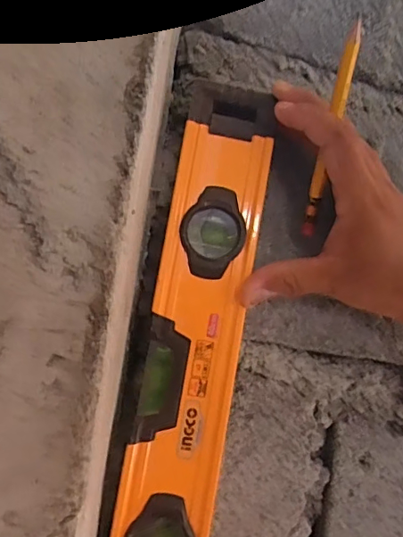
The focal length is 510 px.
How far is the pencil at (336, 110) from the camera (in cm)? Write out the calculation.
Edge pixels: (359, 18), (307, 237)
True size parallel to the image plane ≈ 14.4 cm
Size in pixels = √((359 - 307)² + (237 - 18)²) = 225 px
Distance = focal length × true size / size in pixels = 510 × 14.4 / 225 = 32.6 cm
